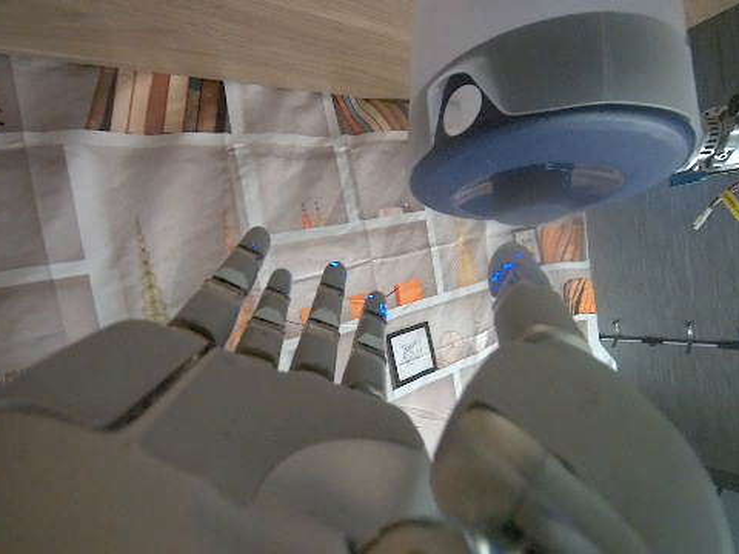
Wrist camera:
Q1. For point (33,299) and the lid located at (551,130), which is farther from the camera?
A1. In terms of distance to the camera, between point (33,299) and the lid located at (551,130) the larger belongs to point (33,299).

